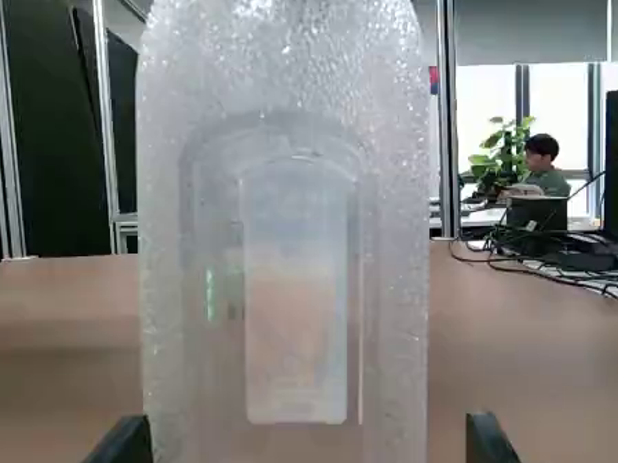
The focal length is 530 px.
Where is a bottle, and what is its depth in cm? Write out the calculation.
Position in the image: (281, 108)
Endpoints: (141, 231), (427, 231)
Apparent size = 427 - 141 = 286 px
Actual size ≈ 7.6 cm
Distance from the camera = focal length × actual size / apparent size = 530 × 7.6 / 286 = 14.1 cm
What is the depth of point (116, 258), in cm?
134.7
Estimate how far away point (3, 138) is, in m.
1.29
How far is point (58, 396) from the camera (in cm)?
44.0
